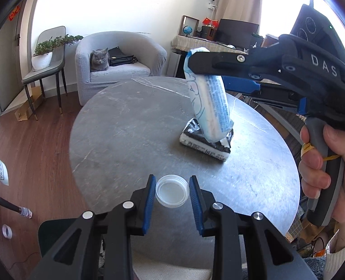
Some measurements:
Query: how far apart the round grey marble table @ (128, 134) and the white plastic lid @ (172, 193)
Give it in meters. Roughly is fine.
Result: 0.11 m
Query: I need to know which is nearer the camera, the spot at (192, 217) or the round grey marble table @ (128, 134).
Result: the spot at (192, 217)
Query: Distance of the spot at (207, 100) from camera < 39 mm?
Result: no
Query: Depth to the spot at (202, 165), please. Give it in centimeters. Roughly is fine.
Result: 18 cm
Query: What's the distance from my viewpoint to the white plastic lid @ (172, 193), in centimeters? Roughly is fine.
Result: 12 cm
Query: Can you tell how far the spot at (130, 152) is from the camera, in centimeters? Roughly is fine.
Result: 17 cm
